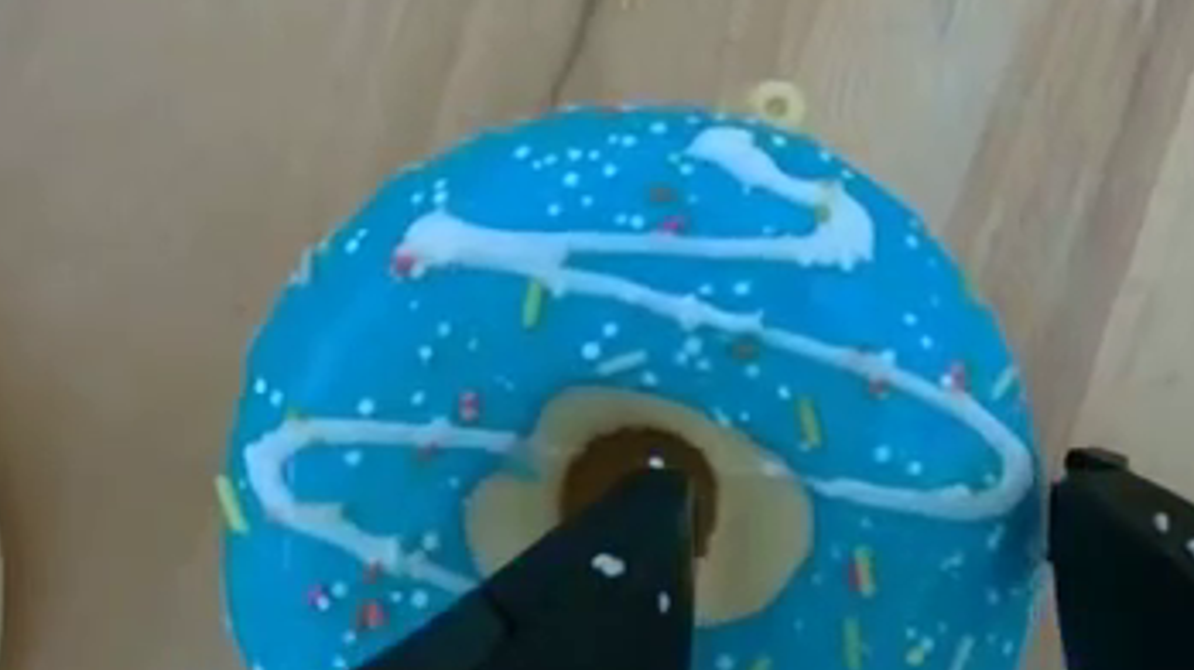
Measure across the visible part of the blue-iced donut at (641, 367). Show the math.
Real size: about 7.7 cm
Edge pixels: (289, 281), (1017, 660)
Apparent size = sqrt((1017 - 289)^2 + (660 - 281)^2) = 821 px
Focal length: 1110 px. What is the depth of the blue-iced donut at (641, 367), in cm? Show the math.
Depth = focal length * real size / apparent size = 1110 * 7.7 / 821 = 10.4 cm
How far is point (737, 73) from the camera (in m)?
0.13
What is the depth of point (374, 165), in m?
0.13
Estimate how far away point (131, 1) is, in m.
0.13
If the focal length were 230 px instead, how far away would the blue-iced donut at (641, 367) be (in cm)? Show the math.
Depth = focal length * real size / apparent size = 230 * 7.7 / 821 = 2.2 cm
